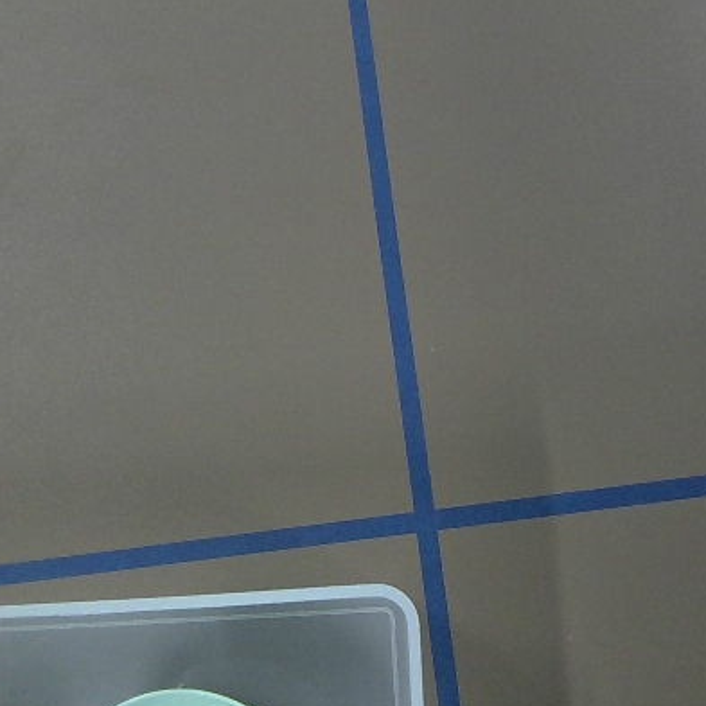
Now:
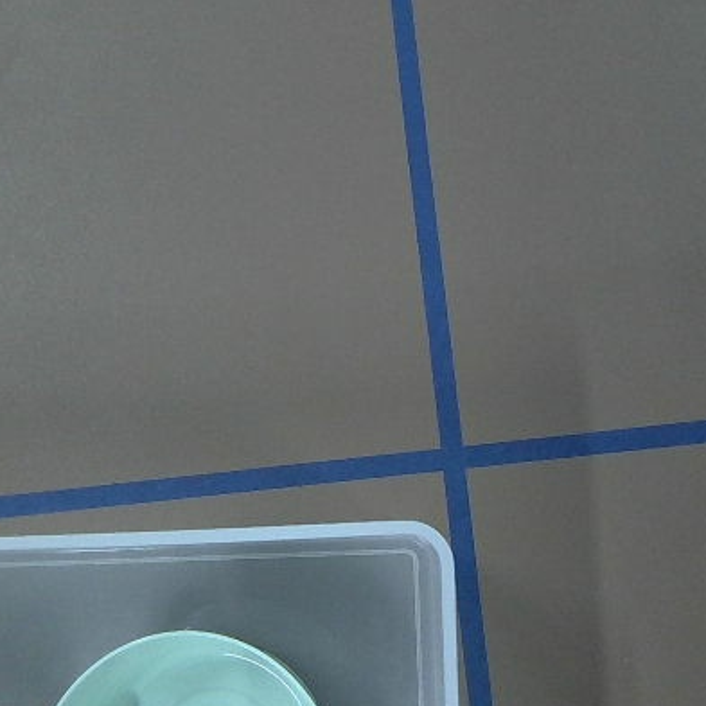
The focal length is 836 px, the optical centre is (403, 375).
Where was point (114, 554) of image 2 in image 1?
[110, 617]
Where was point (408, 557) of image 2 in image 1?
[385, 615]
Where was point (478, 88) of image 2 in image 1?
[442, 181]
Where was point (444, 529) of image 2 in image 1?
[416, 589]
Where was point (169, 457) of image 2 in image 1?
[162, 525]
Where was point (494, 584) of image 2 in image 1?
[465, 639]
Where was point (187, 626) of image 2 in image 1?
[179, 683]
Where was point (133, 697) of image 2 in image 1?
out of view
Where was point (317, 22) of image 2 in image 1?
[295, 124]
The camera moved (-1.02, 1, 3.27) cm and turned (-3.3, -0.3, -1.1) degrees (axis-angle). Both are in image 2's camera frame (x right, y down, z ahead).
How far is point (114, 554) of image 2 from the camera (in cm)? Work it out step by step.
In image 1: (110, 617)
Lens distortion: small
Without the rotation = (110, 617) rotated by (3.3, 0.3, 1.1) degrees = (115, 560)
Disparity in y = 560 - 554 = 6 px, too small to triangulate
Depth ≈ 36.6 cm
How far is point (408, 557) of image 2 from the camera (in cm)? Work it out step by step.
In image 1: (385, 615)
Lens distortion: small
Without the rotation = (385, 615) rotated by (3.3, 0.3, 1.1) degrees = (386, 563)
Disparity in x = 386 - 408 = -22 px
Pixels from centre = 386 - 403 = -17 px
Depth = (focal length × move right - pixels from centre × move ahead) / disparity = (836 × (-1.02) - (-17) × 3.27) / (-22) = (-852.72 - (-55.59)) / (-22) = -797.13 / (-22) = 36.2 cm
